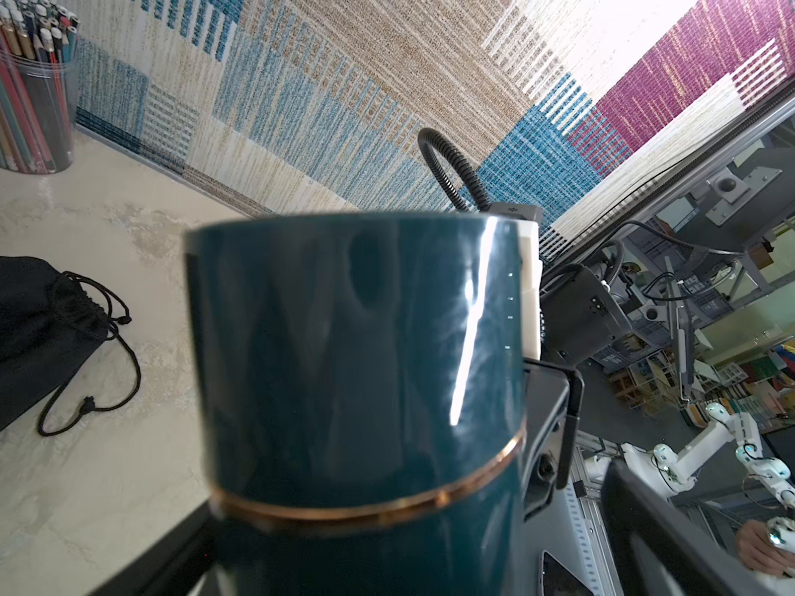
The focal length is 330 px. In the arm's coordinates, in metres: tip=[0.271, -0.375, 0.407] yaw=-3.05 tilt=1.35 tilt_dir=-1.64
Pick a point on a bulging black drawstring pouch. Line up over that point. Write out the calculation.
Bulging black drawstring pouch: pixel (44, 326)
Going straight down, the gripper lands: below the image
Gap right in the image ≈ -0.218 m
Gap up in the image ≈ 0.168 m
Image right, in the arm's axes = (cos(yaw), sin(yaw)) = (cos(-3.05), sin(-3.05)) = (-0.996, -0.091)
Image up, in the arm's axes = (-sin(yaw), cos(yaw)) = (0.091, -0.996)
Move = gap right × image right + gap up × image up = -0.218 × (-0.996, -0.091) + 0.168 × (0.091, -0.996) = (0.232, -0.147) m
New position = tip + move = (0.271, -0.375) + (0.232, -0.147) = (0.503, -0.522) m
Length of the move = √(0.232² + (-0.147)²) = 0.275 m
Already lined up (within 0.02 m)? 0.275 ≥ 0.02, so no
